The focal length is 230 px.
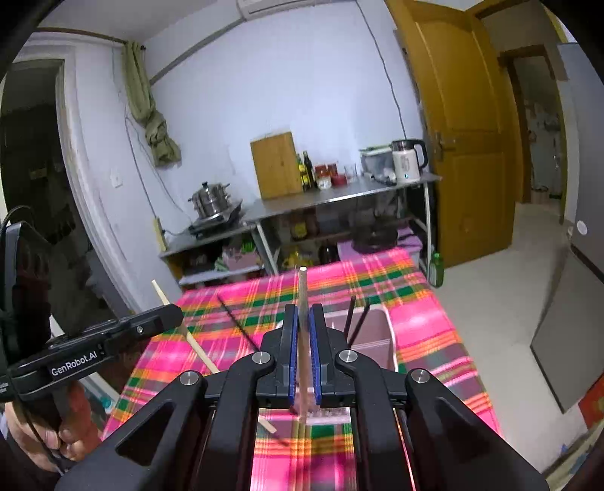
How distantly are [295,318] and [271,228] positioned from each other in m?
1.508

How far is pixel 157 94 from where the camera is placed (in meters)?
1.300

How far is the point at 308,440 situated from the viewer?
0.849 ft

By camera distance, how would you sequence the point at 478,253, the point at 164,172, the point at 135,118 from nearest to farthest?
the point at 135,118
the point at 478,253
the point at 164,172

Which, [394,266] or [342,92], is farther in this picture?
[342,92]

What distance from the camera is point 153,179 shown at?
1398 millimetres

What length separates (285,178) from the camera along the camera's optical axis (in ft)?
5.163

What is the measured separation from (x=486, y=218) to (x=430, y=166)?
63.8 centimetres

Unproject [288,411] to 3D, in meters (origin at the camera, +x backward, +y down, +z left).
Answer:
(-0.313, 0.255, 0.020)

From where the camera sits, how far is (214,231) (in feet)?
4.524

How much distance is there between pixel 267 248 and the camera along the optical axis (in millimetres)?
1411

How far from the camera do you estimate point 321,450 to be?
0.241 meters

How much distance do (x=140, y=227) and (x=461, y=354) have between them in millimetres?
1656

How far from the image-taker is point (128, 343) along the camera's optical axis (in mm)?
104

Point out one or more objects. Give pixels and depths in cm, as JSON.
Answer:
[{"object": "glossy varnished wooden door", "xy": [464, 124], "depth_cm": 103.2}, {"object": "matt pink plastic holder", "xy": [374, 328], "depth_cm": 29.7}]

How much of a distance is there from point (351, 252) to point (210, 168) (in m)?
1.225

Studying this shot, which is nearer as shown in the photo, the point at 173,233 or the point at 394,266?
the point at 394,266

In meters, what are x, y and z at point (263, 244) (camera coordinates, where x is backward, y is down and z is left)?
(-1.384, -0.058, 0.225)
